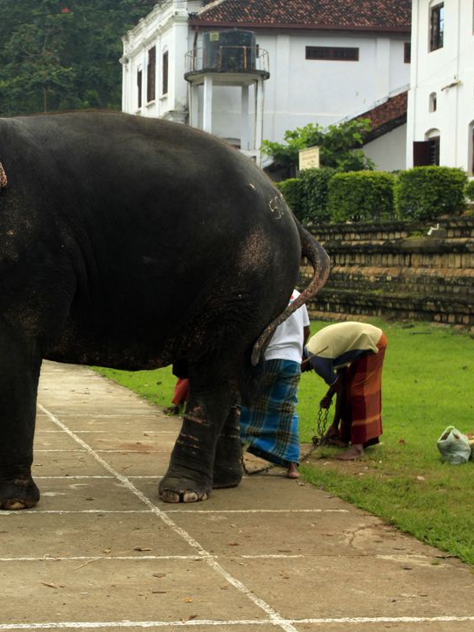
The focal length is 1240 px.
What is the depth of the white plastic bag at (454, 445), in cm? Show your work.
Edge pixels: (453, 426), (453, 464)
True size ≈ 27.3 cm
Size in pixels = 464 - 426 = 38 px
Distance = focal length × true size / size in pixels = 1240 × 27.3 / 38 = 890.8 cm
